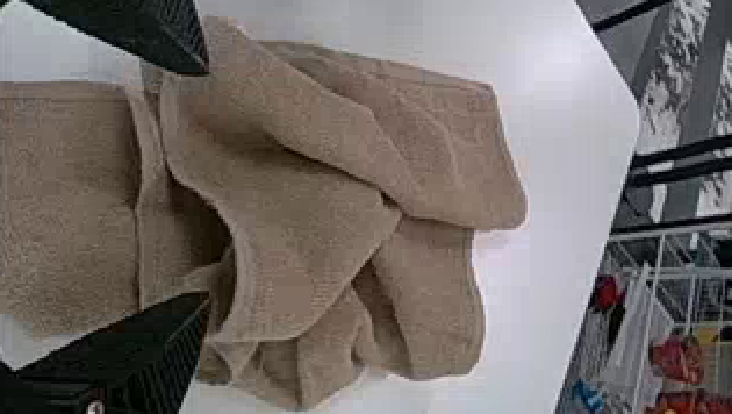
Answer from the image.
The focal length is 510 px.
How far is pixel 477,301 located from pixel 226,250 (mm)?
181
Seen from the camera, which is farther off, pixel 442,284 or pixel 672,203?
pixel 672,203
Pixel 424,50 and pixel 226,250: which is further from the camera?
pixel 424,50
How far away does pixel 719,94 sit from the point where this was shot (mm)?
3346
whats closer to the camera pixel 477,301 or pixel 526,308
pixel 477,301
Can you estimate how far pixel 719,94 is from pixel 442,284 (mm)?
3947
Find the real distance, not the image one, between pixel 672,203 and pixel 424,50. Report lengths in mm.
2629
